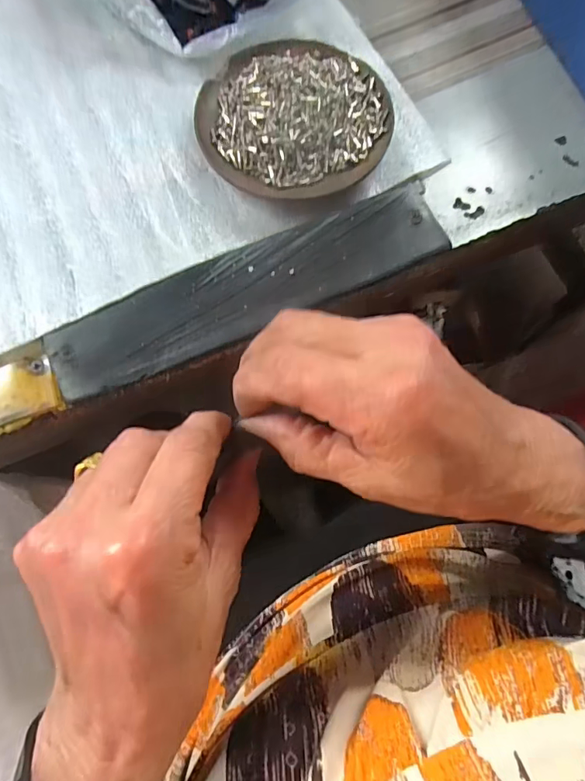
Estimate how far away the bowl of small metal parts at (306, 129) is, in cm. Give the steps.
Edges: (193, 119), (394, 119)
Real size ≈ 12.1 cm
Size in the image = 394 − 193 = 201 px
Focal length ≈ 460 px
Distance = focal length × real size / size in the image = 460 × 12.1 / 201 = 27.7 cm
